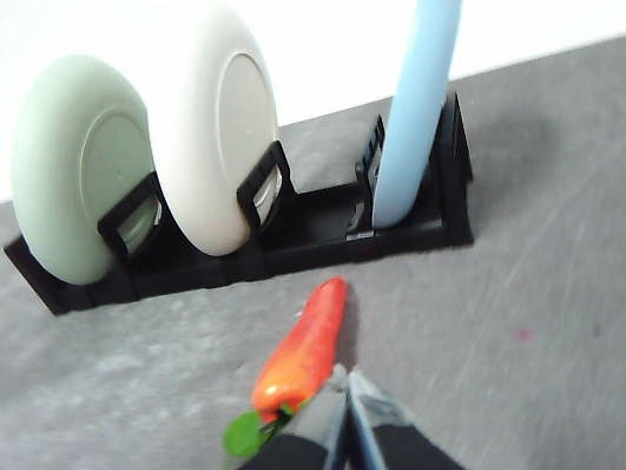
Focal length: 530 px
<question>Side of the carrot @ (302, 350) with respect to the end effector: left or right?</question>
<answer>Left.</answer>
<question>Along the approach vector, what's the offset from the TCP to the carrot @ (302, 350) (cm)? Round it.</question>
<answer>Approx. 15 centimetres.</answer>
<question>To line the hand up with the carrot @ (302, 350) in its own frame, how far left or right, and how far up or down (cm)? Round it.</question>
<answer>Left by 3 centimetres, then down by 7 centimetres.</answer>
